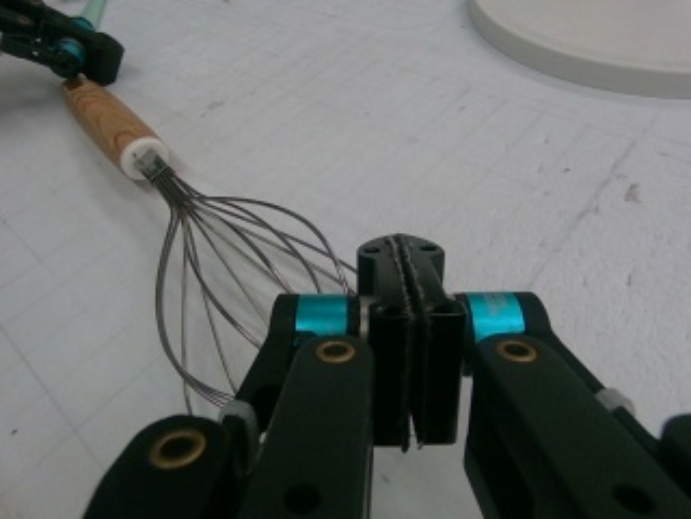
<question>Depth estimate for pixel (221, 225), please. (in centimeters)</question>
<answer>18.7</answer>
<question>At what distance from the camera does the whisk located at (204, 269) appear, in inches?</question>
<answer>6.9</answer>
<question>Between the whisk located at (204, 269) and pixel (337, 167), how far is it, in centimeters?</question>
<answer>7.1</answer>
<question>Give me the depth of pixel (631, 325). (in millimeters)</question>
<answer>138</answer>
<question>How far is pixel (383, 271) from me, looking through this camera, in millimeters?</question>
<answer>91</answer>
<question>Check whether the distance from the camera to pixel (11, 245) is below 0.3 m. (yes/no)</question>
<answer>Yes</answer>
